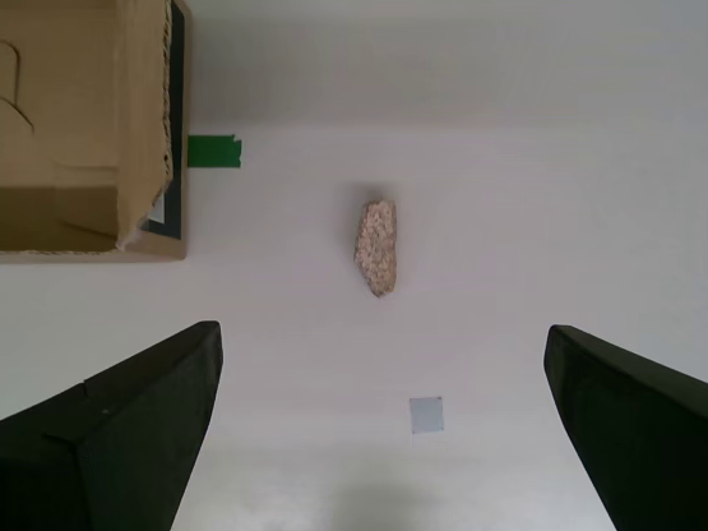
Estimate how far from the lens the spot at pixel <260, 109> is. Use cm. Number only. 38.4
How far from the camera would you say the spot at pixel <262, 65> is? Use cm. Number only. 38.7
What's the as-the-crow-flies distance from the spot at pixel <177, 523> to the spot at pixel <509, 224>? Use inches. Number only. 13.1
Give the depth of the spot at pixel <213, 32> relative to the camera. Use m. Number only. 0.389
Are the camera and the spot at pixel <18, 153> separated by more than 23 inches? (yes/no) no
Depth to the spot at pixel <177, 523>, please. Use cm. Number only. 36.2
